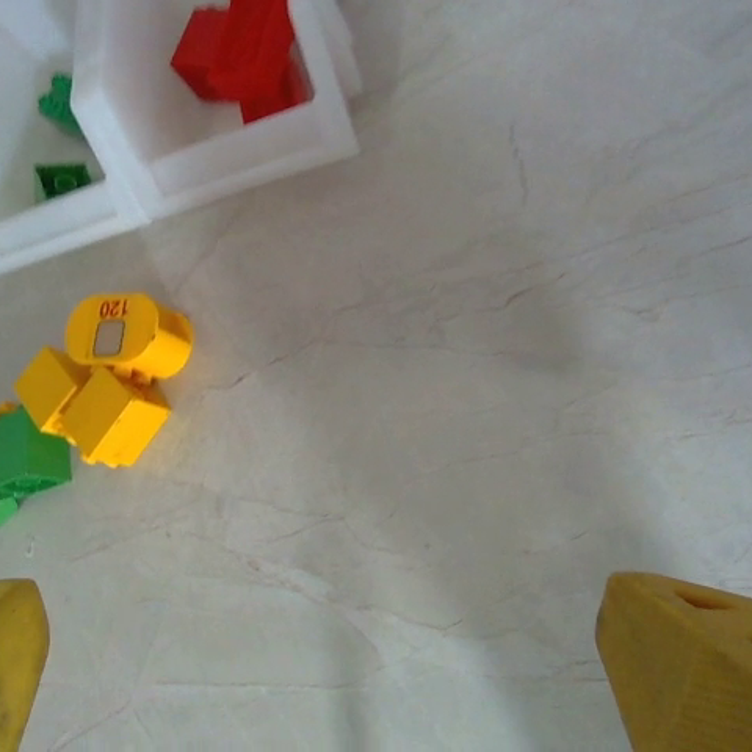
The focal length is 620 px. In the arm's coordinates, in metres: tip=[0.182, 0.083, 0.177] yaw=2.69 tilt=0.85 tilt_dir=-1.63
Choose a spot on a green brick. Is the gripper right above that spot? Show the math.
Green brick: at (27, 461)
Going straight down, the gripper lands at: (491, 587)
Error right in the image ~ -0.227 m
Error up in the image ~ 0.063 m
Image right, in the arm's axes = (cos(yaw), sin(yaw)) = (cos(2.69), sin(2.69)) = (-0.900, 0.436)
Image up, in the arm's axes = (-sin(yaw), cos(yaw)) = (-0.436, -0.900)
Move = error right * image right + error up * image up = -0.227 * (-0.900, 0.436) + 0.063 * (-0.436, -0.900) = (0.177, -0.156) m
New position = tip + move = (0.182, 0.083) + (0.177, -0.156) = (0.359, -0.073) m
Distance to move = sqrt(0.177**2 + (-0.156)**2) = 0.236 m
Lined up (within 0.02 m)? 0.236 >= 0.02, so no
